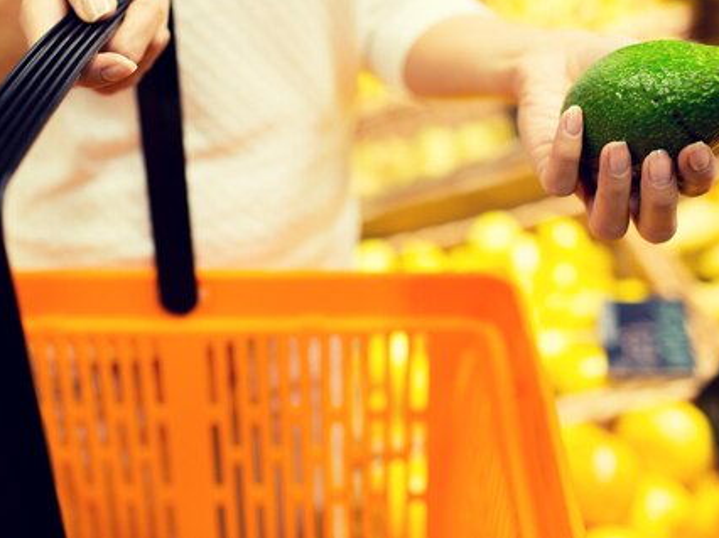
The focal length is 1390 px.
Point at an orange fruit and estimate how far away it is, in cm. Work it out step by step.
Pixel: (670, 439)
Endpoints: (620, 415), (714, 461)
Apparent span = √((714 - 620)² + (461 - 415)²) = 105 px
Actual span ≈ 7.5 cm
Distance = focal length × actual span / apparent span = 1390 × 7.5 / 105 = 99.3 cm
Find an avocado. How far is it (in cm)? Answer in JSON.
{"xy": [670, 96], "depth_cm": 70.6}
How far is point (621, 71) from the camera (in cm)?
72.0
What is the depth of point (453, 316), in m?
0.815
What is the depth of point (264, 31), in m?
0.887
